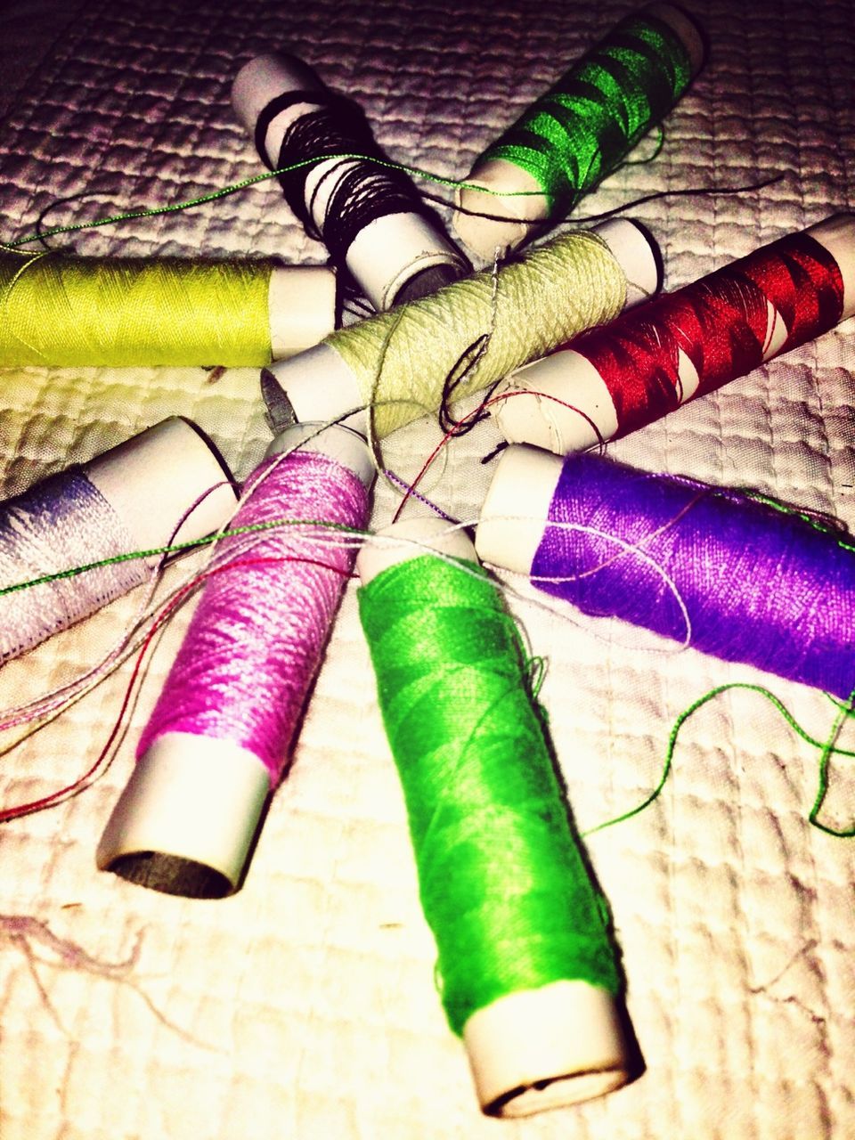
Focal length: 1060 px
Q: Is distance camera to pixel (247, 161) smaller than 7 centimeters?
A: Nope
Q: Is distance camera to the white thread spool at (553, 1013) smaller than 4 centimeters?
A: Nope
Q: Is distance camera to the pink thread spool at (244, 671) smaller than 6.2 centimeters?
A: Nope
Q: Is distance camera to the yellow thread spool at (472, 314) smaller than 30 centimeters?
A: Yep
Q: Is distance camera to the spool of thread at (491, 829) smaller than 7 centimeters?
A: Nope
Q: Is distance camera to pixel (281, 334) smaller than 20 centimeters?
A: Yep
